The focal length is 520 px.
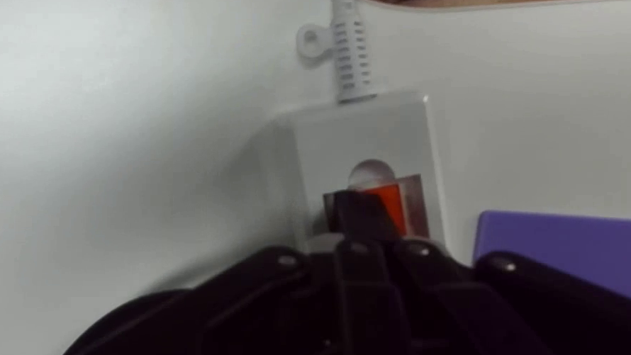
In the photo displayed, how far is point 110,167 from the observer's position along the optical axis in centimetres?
19.3

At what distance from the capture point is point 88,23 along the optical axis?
184 millimetres

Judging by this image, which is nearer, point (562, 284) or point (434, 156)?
point (562, 284)

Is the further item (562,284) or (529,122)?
(529,122)

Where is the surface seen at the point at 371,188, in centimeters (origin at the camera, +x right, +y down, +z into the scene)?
(1.8, 0.4, 17.4)

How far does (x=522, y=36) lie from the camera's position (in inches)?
8.50

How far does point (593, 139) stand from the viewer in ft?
0.749

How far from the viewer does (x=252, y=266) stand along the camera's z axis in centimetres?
11.7

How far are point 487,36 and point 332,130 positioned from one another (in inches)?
3.35

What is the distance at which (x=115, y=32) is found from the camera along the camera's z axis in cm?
18.6

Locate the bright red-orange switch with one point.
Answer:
[396,208]

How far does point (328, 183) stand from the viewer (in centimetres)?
17.5

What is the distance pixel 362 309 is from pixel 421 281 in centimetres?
2.3

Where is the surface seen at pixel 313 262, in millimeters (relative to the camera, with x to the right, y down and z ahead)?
(-1, 21, 131)

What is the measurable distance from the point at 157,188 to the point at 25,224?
0.052 metres

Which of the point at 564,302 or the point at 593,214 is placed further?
the point at 593,214

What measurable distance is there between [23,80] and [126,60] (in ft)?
0.126

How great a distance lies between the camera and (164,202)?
199 mm
